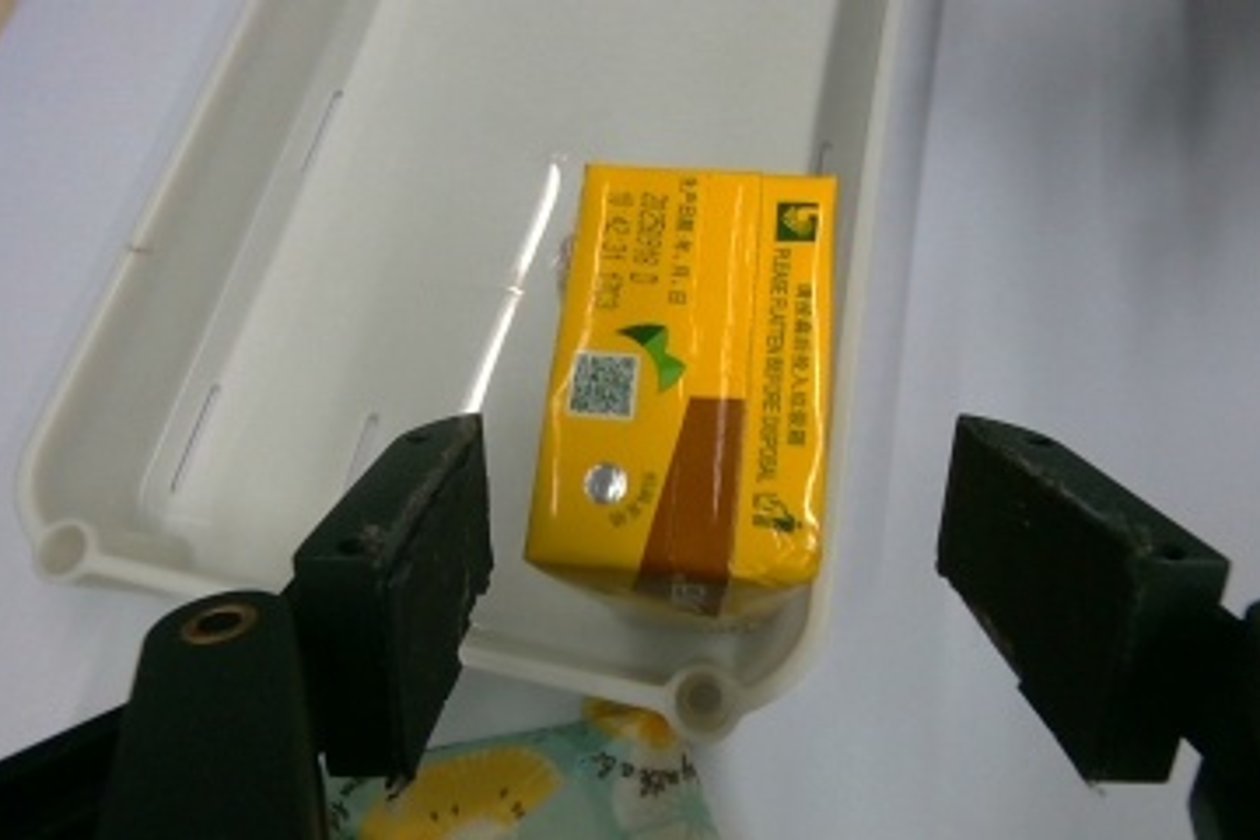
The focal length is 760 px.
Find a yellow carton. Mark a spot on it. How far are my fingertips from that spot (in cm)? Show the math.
Where the fingertips would meet: at (720, 463), depth ≈ 11.2 cm
Yellow carton: at (680, 491), depth ≈ 10.5 cm
Forward = object depth - fingertip depth = 10.5 - 11.2 = -0.7 cm
Right of the fingertips ≈ -0.6 cm
Down from the fingertips ≈ 0.3 cm
Total distance = sqrt(forward^2 + right^2 + down^2) = sqrt((-0.7)^2 + (-0.6)^2 + 0.3^2) = 1.0 cm
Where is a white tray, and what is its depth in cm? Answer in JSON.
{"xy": [288, 334], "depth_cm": 24.2}
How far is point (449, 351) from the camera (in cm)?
23.4
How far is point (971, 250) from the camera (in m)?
0.229
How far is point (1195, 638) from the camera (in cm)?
6.8
